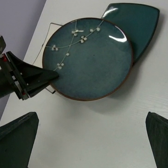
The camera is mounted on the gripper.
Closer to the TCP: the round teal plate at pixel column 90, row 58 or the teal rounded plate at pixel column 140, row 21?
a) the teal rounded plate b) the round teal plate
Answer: b
